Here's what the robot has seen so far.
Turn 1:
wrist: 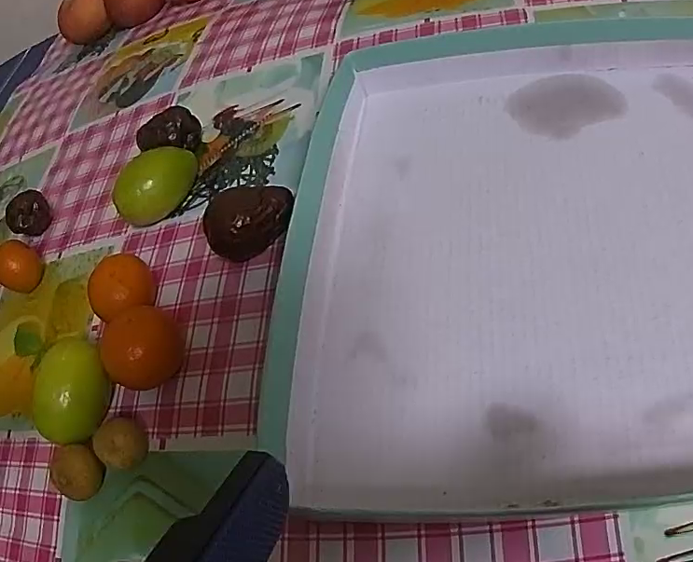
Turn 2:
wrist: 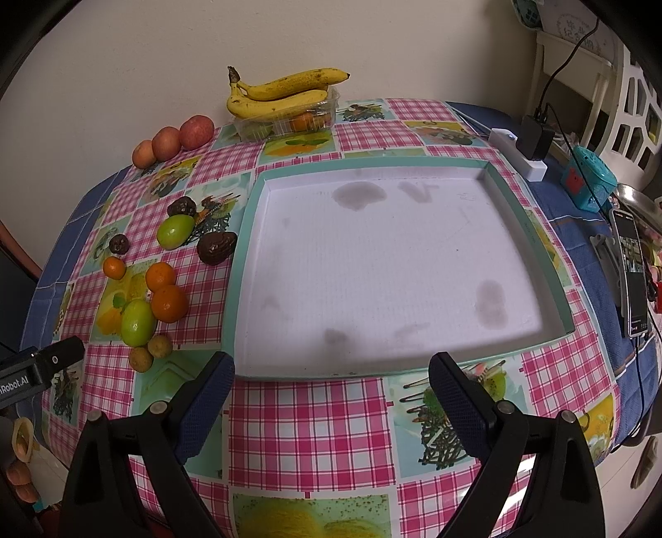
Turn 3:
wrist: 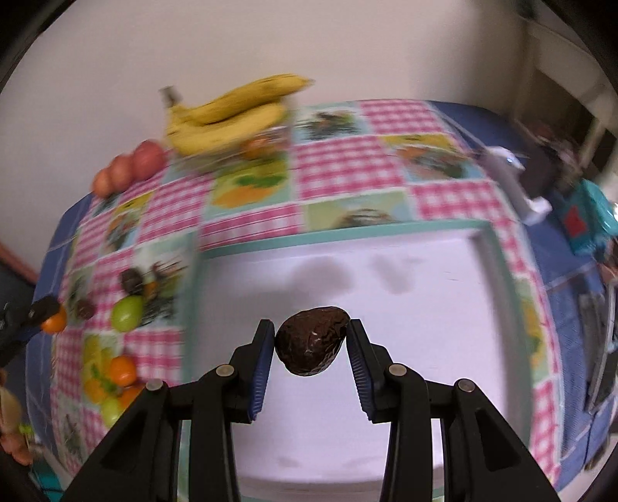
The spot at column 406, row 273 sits 8in from the camera.
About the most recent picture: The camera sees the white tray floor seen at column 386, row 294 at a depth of 8in.
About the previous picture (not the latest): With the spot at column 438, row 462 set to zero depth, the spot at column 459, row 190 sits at 5in.
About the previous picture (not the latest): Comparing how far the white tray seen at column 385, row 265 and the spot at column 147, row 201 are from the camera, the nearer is the white tray seen at column 385, row 265.
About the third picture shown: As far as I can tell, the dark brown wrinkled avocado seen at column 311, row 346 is 4in from the camera.
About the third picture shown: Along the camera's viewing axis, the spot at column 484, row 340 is 6in out.
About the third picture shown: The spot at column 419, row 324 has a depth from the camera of 7in.
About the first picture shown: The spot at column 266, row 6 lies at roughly 17in from the camera.
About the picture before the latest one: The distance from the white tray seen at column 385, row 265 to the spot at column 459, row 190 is 6in.
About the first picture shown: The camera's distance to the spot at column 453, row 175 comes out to 10in.
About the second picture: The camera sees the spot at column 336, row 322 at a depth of 8in.
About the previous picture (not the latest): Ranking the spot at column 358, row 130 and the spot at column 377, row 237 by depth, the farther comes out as the spot at column 358, row 130.
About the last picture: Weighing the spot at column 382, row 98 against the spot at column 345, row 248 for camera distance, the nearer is the spot at column 345, row 248.
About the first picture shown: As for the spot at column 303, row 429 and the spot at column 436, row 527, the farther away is the spot at column 303, row 429.
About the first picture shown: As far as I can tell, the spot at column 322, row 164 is 10in from the camera.
